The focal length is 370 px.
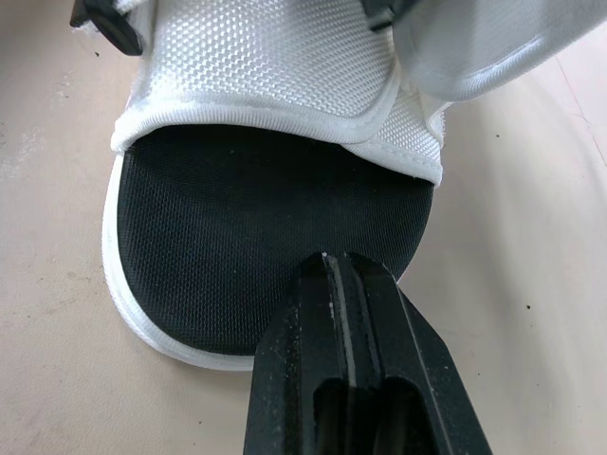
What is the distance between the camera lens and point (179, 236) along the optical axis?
0.286ft

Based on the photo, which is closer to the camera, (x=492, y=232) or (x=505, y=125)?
(x=492, y=232)

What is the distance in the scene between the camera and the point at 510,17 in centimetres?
7.6

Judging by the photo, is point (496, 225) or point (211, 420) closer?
point (211, 420)

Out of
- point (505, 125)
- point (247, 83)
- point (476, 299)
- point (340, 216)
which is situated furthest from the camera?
point (505, 125)

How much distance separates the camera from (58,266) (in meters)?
0.101

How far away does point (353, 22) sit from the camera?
94 mm

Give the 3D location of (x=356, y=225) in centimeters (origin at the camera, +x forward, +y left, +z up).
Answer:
(10.6, -1.4, 0.1)

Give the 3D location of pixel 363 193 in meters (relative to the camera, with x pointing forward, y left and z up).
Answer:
(0.109, -0.017, 0.010)

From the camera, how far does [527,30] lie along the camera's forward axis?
0.249 feet

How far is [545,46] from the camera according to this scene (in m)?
0.077

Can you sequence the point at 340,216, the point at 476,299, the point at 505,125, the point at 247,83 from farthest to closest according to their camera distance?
the point at 505,125 → the point at 476,299 → the point at 340,216 → the point at 247,83

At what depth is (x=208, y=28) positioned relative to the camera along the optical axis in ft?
0.263

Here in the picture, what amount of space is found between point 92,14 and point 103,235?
4.9 cm

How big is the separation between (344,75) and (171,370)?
0.090 m

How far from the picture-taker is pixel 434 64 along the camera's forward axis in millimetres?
95

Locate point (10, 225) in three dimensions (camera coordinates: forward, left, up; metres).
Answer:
(0.101, 0.082, 0.001)

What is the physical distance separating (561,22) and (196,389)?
11.8 cm

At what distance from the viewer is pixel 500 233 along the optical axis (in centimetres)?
17.3

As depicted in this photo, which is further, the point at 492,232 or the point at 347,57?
the point at 492,232

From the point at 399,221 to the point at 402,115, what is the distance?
3.1cm

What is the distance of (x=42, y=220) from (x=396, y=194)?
10.5 centimetres
